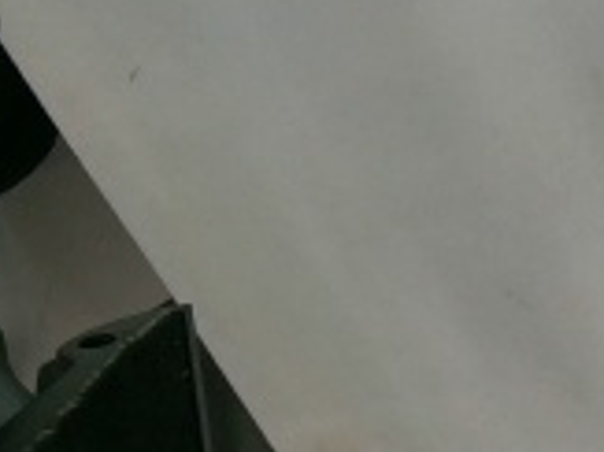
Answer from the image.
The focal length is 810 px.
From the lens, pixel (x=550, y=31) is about 13 cm away.
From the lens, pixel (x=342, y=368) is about 16 cm away.
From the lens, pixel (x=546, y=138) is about 14 cm away.
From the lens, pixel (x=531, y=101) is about 14 cm away.
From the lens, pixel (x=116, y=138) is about 16 cm away.
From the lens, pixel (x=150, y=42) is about 15 cm away.
